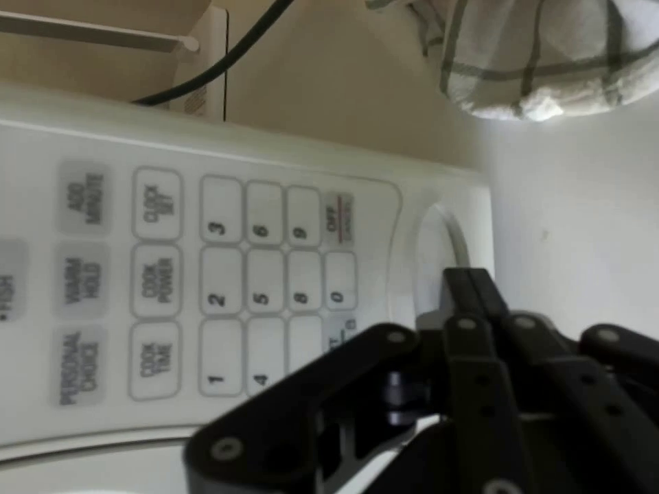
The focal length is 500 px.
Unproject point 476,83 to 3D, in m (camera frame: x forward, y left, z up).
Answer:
(0.215, -0.064, 0.072)

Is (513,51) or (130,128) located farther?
(513,51)

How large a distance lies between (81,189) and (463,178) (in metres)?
0.130

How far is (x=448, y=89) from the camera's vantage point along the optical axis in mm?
219

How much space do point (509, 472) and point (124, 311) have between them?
0.305 ft

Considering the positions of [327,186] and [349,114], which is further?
[349,114]

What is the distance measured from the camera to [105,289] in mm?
122

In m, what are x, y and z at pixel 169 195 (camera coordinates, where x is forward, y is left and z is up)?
(0.132, 0.040, 0.013)

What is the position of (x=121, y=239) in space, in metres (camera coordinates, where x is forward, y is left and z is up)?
(0.125, 0.049, 0.002)

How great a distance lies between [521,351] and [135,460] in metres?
0.093

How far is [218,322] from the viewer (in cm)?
13.5

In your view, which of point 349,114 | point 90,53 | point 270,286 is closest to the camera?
point 270,286

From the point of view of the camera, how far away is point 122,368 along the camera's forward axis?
4.80 inches

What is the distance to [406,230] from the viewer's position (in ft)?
0.558

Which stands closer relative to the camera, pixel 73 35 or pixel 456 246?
pixel 456 246

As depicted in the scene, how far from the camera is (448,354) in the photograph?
0.350 ft

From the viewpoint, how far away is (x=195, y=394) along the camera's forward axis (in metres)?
0.130

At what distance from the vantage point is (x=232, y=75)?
54.0 cm

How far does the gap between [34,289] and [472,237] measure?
0.138 meters

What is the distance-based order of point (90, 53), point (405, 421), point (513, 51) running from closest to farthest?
1. point (405, 421)
2. point (513, 51)
3. point (90, 53)

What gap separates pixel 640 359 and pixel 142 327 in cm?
11.5

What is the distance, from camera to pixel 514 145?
8.22 inches

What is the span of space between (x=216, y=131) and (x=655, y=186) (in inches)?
5.50
